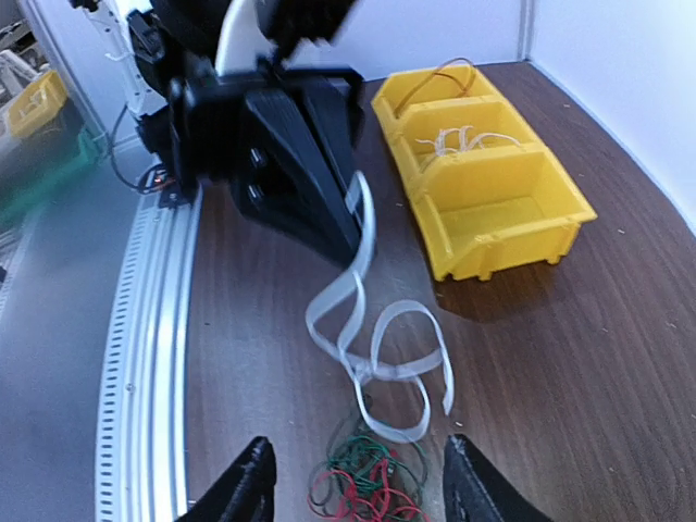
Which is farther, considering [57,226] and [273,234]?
[57,226]

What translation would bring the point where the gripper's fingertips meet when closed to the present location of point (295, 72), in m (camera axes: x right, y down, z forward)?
(-0.030, -0.145, 0.070)

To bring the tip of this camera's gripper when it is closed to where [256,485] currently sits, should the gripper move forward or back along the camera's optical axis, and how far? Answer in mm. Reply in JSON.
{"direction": "back", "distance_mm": 19}

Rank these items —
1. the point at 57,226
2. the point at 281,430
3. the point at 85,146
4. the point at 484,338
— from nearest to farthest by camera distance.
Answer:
1. the point at 281,430
2. the point at 484,338
3. the point at 57,226
4. the point at 85,146

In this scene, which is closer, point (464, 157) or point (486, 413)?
point (486, 413)

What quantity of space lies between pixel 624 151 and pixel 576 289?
319 millimetres

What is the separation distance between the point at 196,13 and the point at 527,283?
0.393 m

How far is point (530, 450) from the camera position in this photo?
279 mm

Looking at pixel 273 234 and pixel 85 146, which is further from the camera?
pixel 85 146

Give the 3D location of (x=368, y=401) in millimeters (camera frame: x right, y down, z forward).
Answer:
(14, 136, 333)

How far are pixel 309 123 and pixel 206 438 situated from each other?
32.7 centimetres

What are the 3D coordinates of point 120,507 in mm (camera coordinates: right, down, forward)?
(-251, 268, 279)

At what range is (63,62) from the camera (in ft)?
1.742

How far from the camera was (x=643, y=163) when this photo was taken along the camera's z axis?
467mm

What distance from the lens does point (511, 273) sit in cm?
39.1

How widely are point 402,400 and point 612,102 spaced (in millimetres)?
622

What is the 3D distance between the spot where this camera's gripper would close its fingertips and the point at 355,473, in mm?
243

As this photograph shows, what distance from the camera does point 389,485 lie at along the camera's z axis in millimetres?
282

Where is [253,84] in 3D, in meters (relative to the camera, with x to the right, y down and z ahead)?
(-0.043, -0.076, 0.145)

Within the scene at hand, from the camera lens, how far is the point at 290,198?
17.1cm

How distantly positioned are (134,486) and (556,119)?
81.0 centimetres

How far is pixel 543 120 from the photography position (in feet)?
1.817

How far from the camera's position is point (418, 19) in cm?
65.6

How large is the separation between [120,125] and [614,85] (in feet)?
3.338

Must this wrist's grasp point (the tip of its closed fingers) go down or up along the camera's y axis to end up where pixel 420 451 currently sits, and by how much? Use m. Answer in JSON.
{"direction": "down", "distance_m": 0.119}

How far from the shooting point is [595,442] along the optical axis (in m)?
0.267

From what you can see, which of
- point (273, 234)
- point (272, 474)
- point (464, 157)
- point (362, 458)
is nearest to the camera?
point (272, 474)
